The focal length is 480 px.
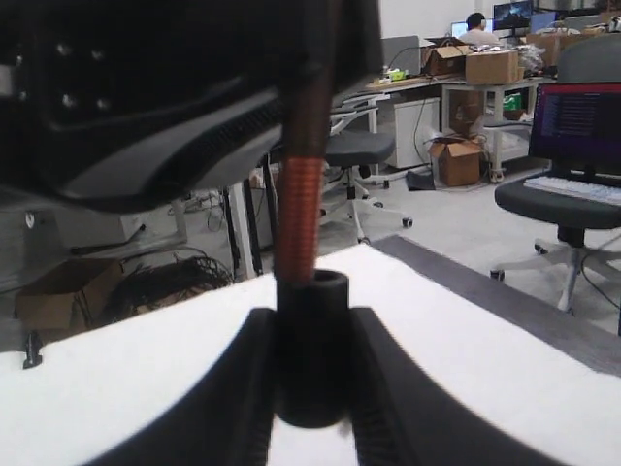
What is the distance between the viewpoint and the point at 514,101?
356.1 centimetres

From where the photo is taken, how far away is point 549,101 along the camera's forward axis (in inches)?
76.51

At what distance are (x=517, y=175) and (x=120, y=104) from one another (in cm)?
343.3

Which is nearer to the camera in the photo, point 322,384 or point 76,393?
point 322,384

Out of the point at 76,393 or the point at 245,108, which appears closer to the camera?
the point at 245,108

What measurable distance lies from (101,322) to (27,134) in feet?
6.717

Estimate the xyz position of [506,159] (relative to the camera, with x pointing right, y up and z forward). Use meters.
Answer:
(1.312, 0.342, 3.211)

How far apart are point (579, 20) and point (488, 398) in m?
5.112

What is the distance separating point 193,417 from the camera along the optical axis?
0.233ft

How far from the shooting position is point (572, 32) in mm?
3229

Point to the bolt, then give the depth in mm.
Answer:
(302,209), 96 mm

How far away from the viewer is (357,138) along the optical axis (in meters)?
2.786

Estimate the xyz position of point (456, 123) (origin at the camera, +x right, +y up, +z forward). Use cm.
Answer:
(107.2, 63.9, 350.7)

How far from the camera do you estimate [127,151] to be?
0.108 metres

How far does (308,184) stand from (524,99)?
12.787 ft

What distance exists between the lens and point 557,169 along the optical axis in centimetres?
197.9

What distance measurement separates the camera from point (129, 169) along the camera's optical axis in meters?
0.114

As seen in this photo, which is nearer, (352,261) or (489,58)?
(352,261)
